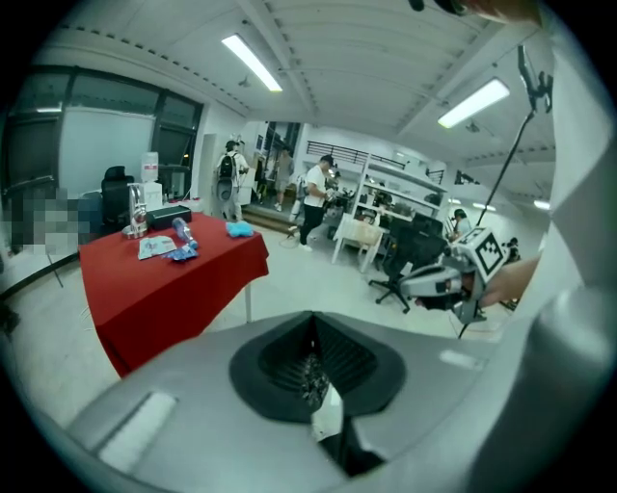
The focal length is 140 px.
(1) How much depth separates pixel (x=197, y=307) from pixel (x=315, y=215)?
[A] 2.0 m
[B] 1.1 m
Solution: A
(2) How much depth separates pixel (x=356, y=274) from pixel (x=346, y=121)?
[A] 0.6 m
[B] 0.3 m
[C] 1.1 m
[D] 0.1 m
Solution: A
(3) How much depth separates pixel (x=315, y=191) from pixel (x=234, y=191)?
[A] 0.4 m
[B] 1.4 m
[C] 0.2 m
[D] 0.8 m
Solution: A
(4) Estimate how far pixel (x=315, y=215) lies from pixel (x=197, y=307) in the physical scene.
[A] 0.4 m
[B] 1.3 m
[C] 0.7 m
[D] 2.2 m
Solution: D
(5) Camera distance of pixel (x=221, y=188)?
[A] 2.5 m
[B] 1.3 m
[C] 0.7 m
Solution: A
(6) Give an estimate of the distance between pixel (x=346, y=121) and pixel (x=356, y=274).
[A] 3.4 m
[B] 2.0 m
Solution: A
(7) I want to know how far pixel (x=221, y=188) is from pixel (x=315, y=191).
[A] 1.2 m
[B] 2.9 m
[C] 0.8 m
[D] 1.9 m
Solution: D
